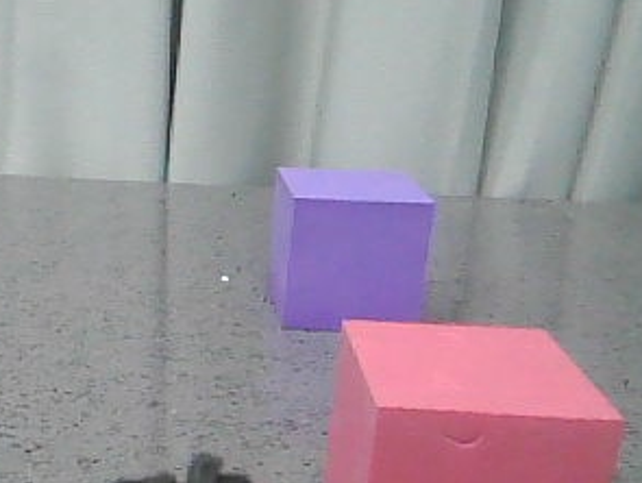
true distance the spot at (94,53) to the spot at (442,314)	31.0 cm
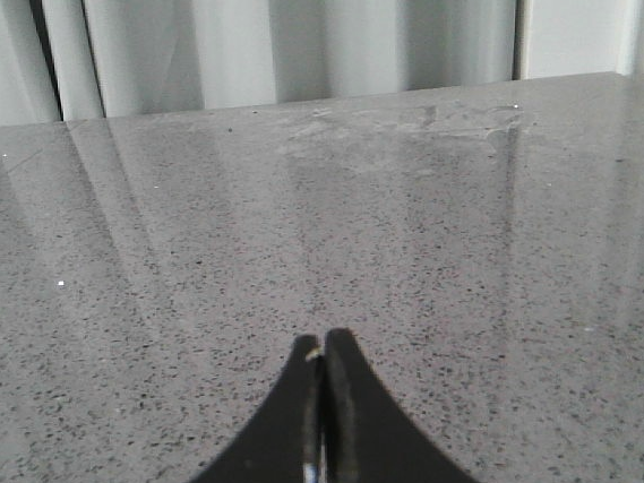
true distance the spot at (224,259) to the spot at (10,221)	20.3 cm
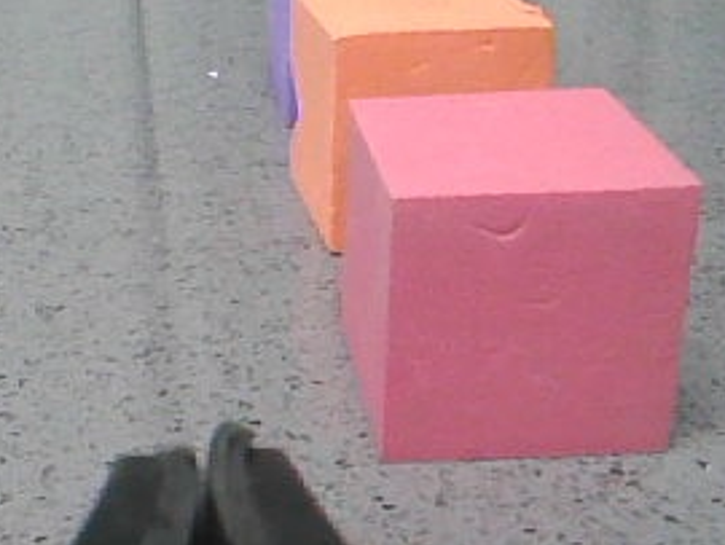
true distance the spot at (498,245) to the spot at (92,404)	10.0 cm
